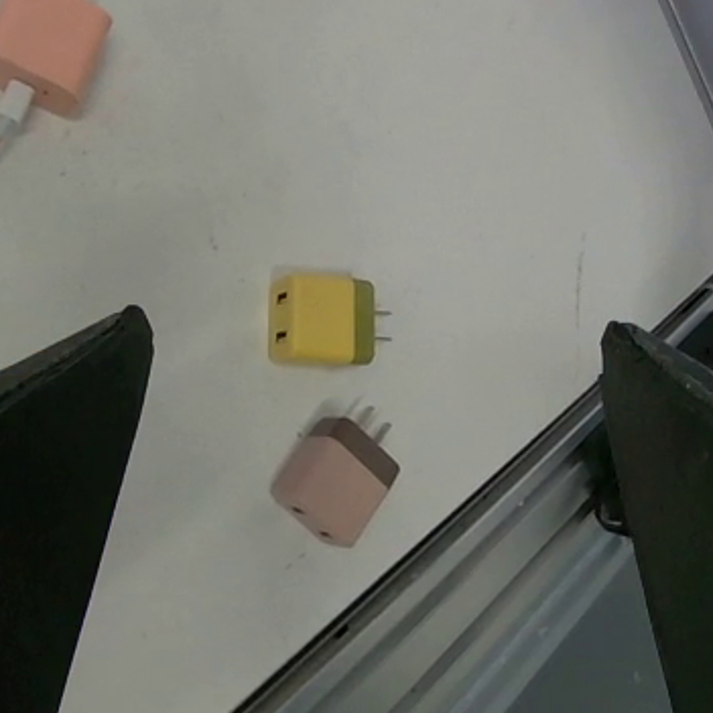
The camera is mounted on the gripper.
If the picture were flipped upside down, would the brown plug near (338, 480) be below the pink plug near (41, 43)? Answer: no
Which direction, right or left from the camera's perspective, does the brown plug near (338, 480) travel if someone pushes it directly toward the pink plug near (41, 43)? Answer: left
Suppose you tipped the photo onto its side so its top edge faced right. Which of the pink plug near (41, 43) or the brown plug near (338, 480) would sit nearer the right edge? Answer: the pink plug
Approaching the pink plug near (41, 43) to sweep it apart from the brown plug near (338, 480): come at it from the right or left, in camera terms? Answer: right
